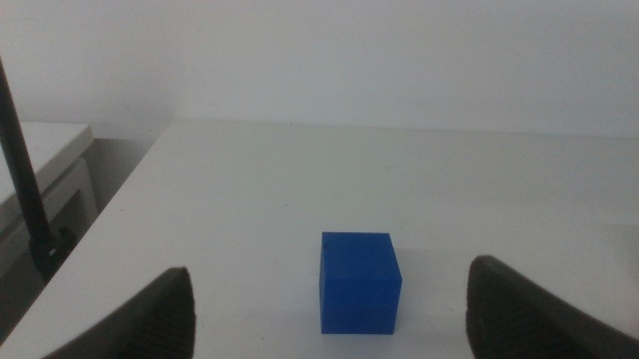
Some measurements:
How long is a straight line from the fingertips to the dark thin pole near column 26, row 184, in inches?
16.8 inches.
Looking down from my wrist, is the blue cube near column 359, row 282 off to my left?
No.
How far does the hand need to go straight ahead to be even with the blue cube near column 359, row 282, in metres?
0.142 metres.
